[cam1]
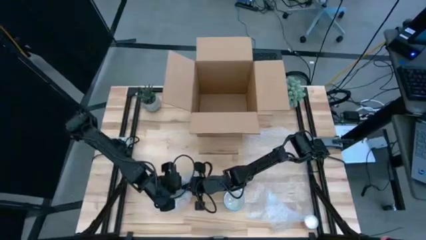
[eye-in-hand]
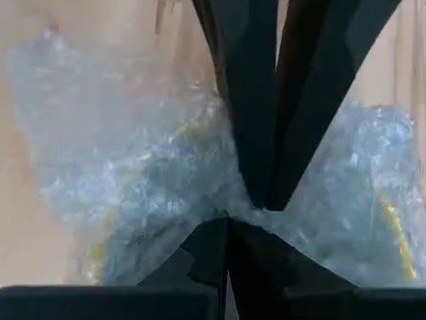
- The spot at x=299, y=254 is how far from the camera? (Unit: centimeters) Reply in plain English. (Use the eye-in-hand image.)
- Looking through the camera, the spot at x=299, y=254 is about 7.1 centimetres away.
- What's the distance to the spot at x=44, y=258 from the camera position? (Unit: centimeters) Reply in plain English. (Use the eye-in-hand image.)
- The distance from the camera to the spot at x=44, y=258 is 17.5 centimetres.
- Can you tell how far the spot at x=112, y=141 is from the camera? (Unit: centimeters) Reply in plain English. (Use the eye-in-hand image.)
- From the lens, the spot at x=112, y=141 is about 18.8 centimetres away.
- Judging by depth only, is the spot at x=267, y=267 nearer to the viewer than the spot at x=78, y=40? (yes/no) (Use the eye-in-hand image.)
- Yes
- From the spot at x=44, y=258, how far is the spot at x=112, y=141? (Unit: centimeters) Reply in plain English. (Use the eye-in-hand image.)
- The Euclidean distance from the spot at x=44, y=258 to the spot at x=112, y=141 measures 7.9 centimetres.
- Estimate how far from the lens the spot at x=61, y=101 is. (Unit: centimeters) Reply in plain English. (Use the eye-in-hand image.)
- The range from the camera to the spot at x=61, y=101 is 19.6 centimetres.
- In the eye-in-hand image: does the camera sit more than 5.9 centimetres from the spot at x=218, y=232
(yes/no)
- Yes
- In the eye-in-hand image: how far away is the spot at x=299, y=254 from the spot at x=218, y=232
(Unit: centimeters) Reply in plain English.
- The vector from the spot at x=218, y=232 to the spot at x=299, y=254 has a length of 2.2 centimetres.
